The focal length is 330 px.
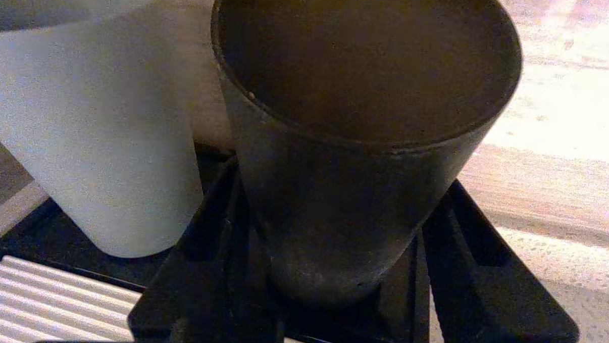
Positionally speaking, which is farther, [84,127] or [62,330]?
[62,330]

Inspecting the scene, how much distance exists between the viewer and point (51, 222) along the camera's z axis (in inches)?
7.10

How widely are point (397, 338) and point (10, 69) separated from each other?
0.161 metres

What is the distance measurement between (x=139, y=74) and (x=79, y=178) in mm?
45

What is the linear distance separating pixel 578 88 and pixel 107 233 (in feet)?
0.778

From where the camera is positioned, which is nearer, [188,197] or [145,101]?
[145,101]

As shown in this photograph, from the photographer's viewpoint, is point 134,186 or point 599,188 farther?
point 599,188

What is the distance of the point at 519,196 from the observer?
214 mm

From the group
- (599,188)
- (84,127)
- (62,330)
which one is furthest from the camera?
(599,188)

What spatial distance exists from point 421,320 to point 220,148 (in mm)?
169

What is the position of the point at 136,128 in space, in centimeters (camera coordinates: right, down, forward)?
(-6.1, -1.6, 12.0)

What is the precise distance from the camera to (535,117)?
18.0 centimetres

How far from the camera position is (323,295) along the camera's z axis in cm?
9.2

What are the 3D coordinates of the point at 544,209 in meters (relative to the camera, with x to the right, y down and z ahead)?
(0.159, 0.026, 0.214)

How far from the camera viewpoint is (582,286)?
0.731 feet

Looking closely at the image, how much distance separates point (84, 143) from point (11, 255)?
10.7cm

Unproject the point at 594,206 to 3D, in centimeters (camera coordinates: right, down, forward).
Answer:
(18.2, 2.2, 20.2)

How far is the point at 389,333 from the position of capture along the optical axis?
13.9 cm

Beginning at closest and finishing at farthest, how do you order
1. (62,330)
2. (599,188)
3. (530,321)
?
1. (530,321)
2. (62,330)
3. (599,188)

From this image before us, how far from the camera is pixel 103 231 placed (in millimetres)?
145

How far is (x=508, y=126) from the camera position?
0.188 meters

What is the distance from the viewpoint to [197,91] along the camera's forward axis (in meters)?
0.219
